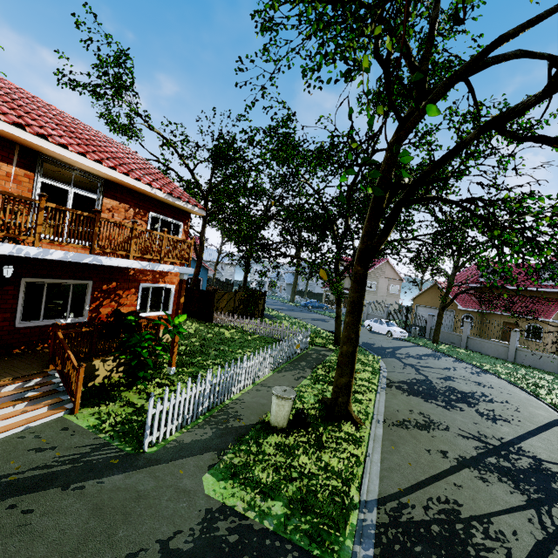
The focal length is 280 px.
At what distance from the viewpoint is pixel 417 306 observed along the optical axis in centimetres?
3497

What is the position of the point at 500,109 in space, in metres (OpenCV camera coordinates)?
(6.93, -5.29, 8.71)

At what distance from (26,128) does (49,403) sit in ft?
22.3

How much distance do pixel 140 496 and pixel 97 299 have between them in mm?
7393

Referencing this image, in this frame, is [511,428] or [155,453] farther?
[511,428]

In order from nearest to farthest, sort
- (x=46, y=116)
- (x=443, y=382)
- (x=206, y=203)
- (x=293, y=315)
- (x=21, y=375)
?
(x=21, y=375), (x=46, y=116), (x=443, y=382), (x=206, y=203), (x=293, y=315)

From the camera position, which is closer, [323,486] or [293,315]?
[323,486]

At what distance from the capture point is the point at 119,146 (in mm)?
13531

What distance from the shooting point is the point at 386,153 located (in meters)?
7.57

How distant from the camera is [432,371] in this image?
15625mm

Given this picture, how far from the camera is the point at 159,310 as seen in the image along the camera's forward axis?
12898 mm

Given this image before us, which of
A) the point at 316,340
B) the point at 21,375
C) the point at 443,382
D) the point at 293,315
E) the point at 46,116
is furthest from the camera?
the point at 293,315

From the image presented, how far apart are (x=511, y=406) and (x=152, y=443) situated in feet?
45.3

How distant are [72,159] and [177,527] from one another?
9405 mm

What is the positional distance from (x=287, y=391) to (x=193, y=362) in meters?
5.22

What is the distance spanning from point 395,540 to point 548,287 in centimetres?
3384

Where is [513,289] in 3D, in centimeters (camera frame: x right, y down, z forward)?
(2588, 110, 3073)

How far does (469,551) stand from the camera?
4.56 metres

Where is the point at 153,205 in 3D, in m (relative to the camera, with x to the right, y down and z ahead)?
(-5.30, -3.10, 11.73)

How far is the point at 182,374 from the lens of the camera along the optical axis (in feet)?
32.6

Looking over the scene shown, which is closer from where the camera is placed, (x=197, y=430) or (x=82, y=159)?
(x=197, y=430)

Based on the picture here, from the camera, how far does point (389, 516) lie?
16.7 feet

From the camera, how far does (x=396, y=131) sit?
764 cm
